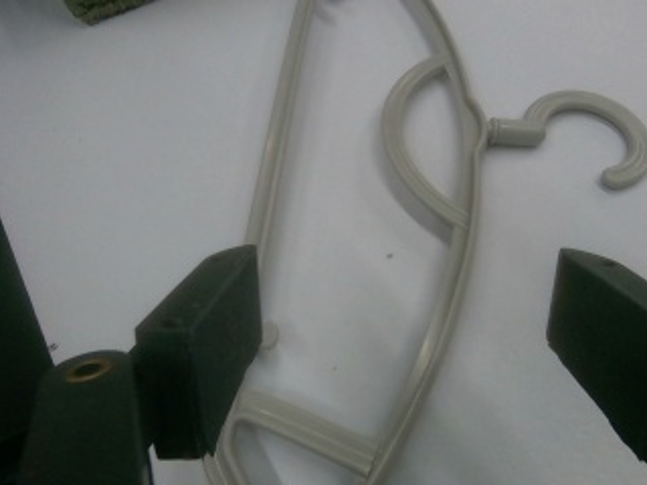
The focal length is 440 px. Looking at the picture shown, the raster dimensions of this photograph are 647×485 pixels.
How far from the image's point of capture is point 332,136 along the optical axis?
22.9 cm

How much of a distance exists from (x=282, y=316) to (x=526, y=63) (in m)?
0.201

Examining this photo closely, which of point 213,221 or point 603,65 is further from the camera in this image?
point 603,65

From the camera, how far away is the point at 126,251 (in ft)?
0.669

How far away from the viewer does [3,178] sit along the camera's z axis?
0.771 feet

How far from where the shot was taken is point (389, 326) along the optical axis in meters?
0.172

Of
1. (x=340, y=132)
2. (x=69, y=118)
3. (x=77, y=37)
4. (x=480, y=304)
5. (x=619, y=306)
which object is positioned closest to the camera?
(x=619, y=306)

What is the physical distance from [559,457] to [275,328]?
111mm

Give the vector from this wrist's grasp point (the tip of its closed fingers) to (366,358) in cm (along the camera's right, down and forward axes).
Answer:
(-0.3, 3.8, 5.6)

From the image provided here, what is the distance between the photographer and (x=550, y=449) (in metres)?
0.143

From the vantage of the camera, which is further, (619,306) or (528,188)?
(528,188)

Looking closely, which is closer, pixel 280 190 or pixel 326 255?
pixel 326 255

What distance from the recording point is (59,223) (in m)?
0.217

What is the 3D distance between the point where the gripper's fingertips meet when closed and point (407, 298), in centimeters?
7.0

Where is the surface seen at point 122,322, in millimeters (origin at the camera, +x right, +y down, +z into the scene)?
(-81, 32, 186)

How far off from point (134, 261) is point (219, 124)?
3.41 inches

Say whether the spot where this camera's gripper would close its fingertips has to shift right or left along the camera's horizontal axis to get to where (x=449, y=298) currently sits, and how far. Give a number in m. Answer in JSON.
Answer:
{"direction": "right", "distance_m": 0.032}

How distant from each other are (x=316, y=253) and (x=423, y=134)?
0.087 m

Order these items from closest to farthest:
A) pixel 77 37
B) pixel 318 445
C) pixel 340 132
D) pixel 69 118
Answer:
1. pixel 318 445
2. pixel 340 132
3. pixel 69 118
4. pixel 77 37

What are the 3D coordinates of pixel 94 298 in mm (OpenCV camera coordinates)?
(-95, 23, 193)

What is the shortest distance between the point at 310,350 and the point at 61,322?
103 mm

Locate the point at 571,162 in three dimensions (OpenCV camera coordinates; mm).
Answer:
(122, -39, 205)

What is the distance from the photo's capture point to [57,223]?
0.217 metres

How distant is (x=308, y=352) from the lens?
171 mm

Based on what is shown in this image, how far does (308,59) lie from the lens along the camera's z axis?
0.264m

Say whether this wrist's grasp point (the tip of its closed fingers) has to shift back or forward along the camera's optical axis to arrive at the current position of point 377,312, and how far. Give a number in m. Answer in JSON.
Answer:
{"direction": "forward", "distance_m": 0.065}

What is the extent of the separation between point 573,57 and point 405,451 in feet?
0.776
